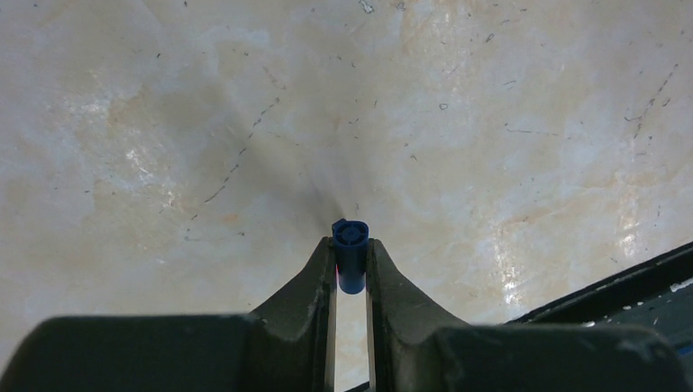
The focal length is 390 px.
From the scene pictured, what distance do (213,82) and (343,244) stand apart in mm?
70

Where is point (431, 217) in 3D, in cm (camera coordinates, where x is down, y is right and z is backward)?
(0.9, 3.8, -17.2)

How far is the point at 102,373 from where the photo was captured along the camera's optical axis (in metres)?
0.03

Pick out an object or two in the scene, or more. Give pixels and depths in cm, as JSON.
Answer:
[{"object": "cap", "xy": [350, 241], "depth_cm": 13.0}]

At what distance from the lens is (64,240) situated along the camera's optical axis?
149 millimetres

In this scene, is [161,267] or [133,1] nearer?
[133,1]

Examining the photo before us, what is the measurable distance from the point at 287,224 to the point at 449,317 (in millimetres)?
89

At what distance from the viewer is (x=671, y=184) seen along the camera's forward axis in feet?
0.61

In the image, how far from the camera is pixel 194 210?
15.2 cm

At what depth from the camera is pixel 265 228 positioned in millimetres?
161

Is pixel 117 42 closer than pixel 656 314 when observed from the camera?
Yes

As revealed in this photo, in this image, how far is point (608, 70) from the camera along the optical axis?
15.3 cm

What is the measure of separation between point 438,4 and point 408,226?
8.9 centimetres

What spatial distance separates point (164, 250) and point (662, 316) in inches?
11.07

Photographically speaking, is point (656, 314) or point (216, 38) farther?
point (656, 314)

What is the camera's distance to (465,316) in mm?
205

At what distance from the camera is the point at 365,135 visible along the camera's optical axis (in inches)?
5.87

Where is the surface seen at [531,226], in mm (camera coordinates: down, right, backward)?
(14, 89, -184)
